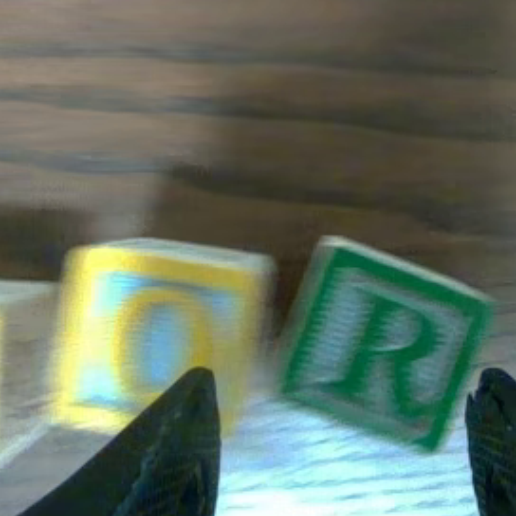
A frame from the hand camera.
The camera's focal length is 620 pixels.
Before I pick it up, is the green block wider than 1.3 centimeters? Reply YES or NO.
YES.

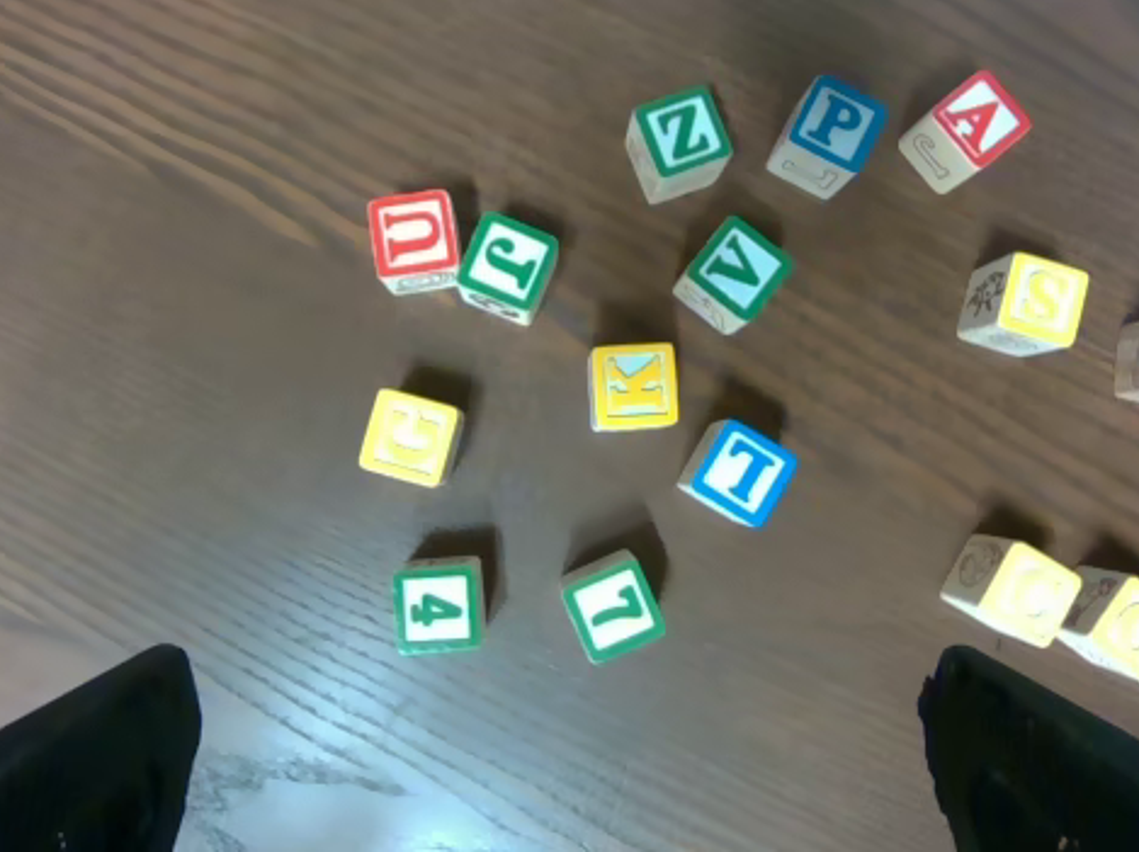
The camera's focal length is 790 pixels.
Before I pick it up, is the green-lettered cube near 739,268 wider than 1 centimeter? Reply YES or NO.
YES.

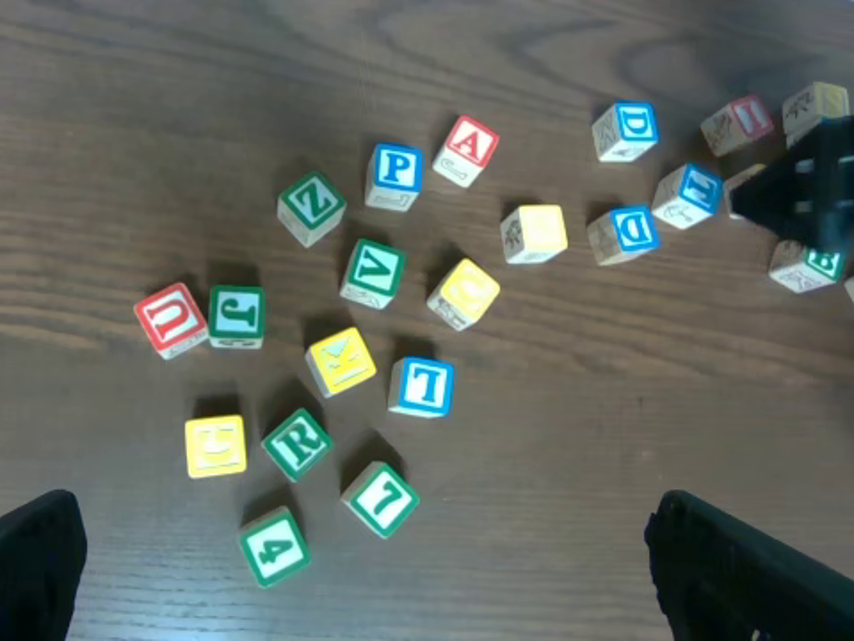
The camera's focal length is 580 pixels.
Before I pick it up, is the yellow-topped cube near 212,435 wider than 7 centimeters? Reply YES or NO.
NO.

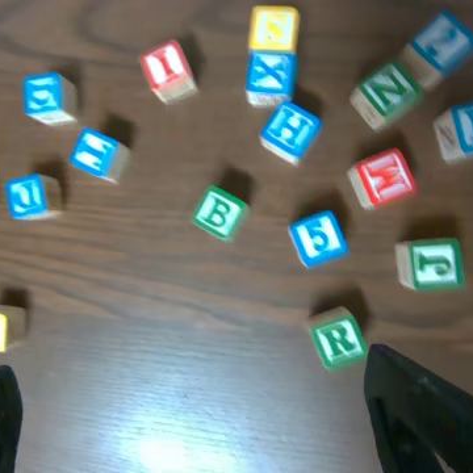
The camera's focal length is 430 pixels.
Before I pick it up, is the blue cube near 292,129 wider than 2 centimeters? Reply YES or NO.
YES.

